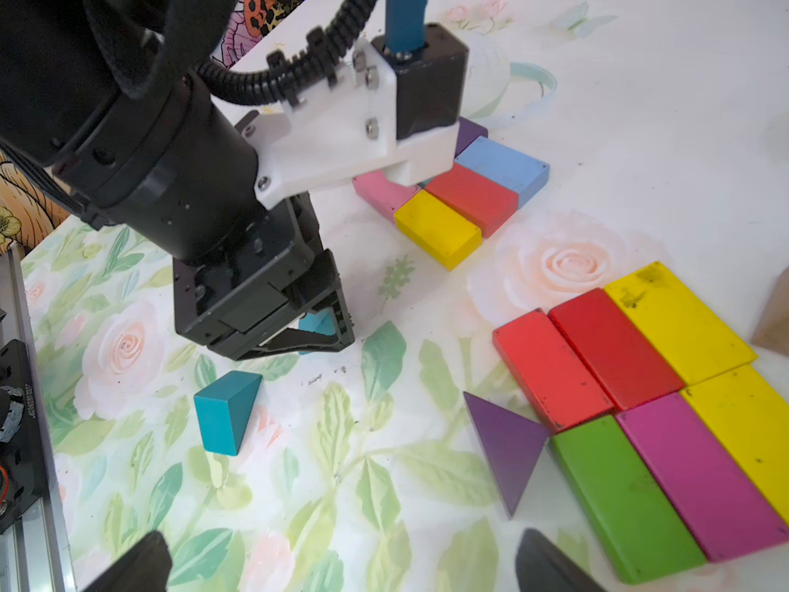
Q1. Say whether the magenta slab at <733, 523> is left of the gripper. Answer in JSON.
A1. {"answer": false}

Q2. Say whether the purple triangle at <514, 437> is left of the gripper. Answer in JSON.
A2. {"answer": false}

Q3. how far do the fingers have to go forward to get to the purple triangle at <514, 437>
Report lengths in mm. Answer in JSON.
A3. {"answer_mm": 70}

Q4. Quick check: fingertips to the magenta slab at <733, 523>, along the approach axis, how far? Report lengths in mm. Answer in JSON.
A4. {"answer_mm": 36}

